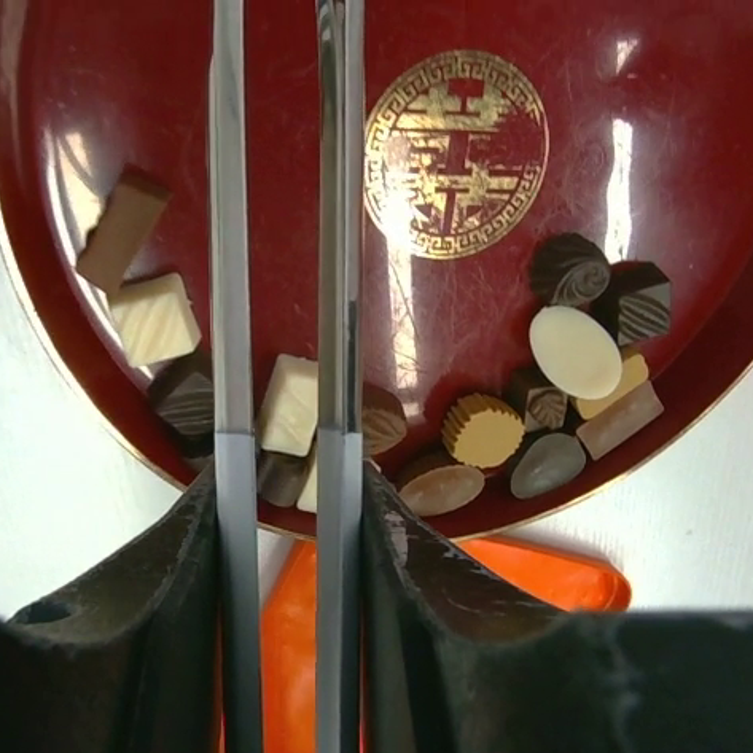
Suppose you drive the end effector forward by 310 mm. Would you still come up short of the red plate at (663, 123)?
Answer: no
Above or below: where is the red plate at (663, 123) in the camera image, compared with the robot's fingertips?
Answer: In the camera image, the red plate at (663, 123) is above the robot's fingertips.
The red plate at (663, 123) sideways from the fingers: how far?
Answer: The sideways correction needed to align the end effector with the red plate at (663, 123) is 13.5 cm right.
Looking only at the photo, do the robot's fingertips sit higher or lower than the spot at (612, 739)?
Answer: The robot's fingertips are higher in the photo.
